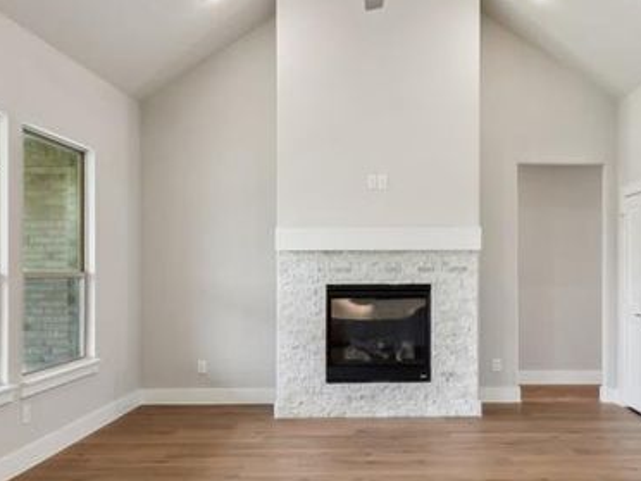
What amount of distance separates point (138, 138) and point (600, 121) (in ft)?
14.3

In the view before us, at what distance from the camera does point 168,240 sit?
660 cm

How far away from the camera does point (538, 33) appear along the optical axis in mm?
6064

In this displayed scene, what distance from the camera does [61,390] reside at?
16.4ft

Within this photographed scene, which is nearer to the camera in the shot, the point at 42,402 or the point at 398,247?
the point at 42,402

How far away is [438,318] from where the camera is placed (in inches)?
228

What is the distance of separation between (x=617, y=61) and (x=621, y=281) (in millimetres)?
2002

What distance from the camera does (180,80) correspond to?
6.65m

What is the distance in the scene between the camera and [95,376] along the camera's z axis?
560 centimetres

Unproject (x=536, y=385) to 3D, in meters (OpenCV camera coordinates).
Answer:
(2.23, 1.48, 6.83)

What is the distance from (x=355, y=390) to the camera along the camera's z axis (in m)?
5.80

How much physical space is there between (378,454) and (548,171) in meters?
3.77

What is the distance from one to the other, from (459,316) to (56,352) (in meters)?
3.18

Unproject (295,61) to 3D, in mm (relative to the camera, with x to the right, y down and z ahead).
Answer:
(-189, -1532, 5967)

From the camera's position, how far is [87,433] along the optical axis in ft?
17.5

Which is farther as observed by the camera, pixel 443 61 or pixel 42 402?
pixel 443 61

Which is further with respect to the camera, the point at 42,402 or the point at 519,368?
the point at 519,368

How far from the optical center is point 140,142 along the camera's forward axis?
6.63 meters

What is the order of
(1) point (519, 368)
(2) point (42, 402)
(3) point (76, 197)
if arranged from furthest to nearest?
(1) point (519, 368) > (3) point (76, 197) > (2) point (42, 402)

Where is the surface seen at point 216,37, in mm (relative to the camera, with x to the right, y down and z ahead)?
(-901, -1811, 6285)

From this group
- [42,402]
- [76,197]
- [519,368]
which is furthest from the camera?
[519,368]

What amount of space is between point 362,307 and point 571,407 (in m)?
2.09

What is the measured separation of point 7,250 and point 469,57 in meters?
3.88
